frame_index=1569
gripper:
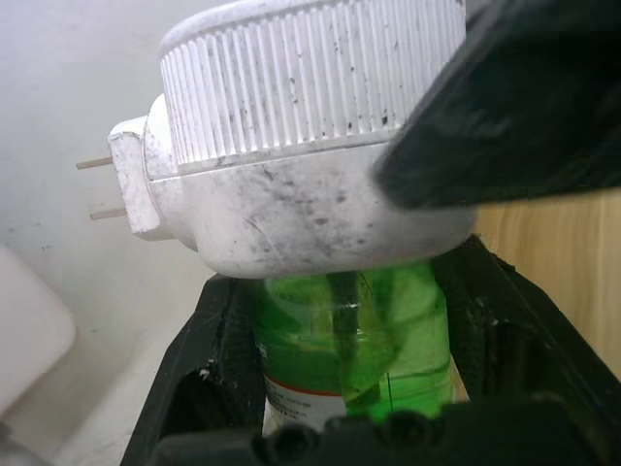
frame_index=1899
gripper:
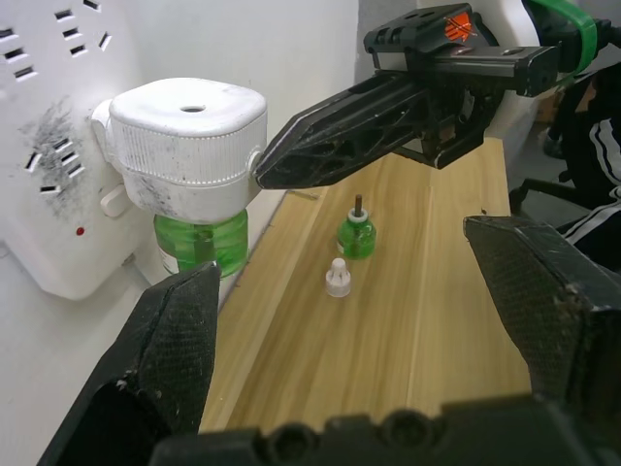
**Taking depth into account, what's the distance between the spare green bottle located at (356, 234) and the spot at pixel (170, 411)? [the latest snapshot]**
roughly 354 millimeters

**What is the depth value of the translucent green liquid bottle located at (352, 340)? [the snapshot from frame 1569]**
71 millimeters or so.

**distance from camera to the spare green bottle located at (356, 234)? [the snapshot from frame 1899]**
The depth is 413 millimeters.

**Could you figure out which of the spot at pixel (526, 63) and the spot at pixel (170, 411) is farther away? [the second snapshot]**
The spot at pixel (526, 63), I'd say.

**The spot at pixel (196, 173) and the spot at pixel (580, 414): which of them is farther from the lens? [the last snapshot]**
The spot at pixel (196, 173) is farther.

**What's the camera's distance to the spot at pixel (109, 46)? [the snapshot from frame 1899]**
It's 167 millimeters away.

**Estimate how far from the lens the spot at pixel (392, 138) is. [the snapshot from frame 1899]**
Its depth is about 152 millimeters.

